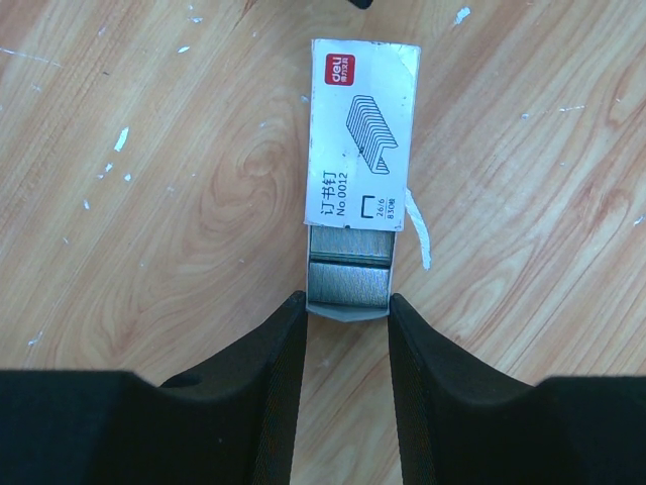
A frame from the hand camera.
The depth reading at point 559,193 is 0.146 meters.
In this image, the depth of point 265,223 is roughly 0.155 meters.
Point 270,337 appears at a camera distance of 0.102 meters.
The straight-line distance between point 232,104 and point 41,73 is 0.069 meters.
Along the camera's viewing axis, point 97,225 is 0.160 meters out.
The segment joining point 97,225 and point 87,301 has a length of 0.028 meters.
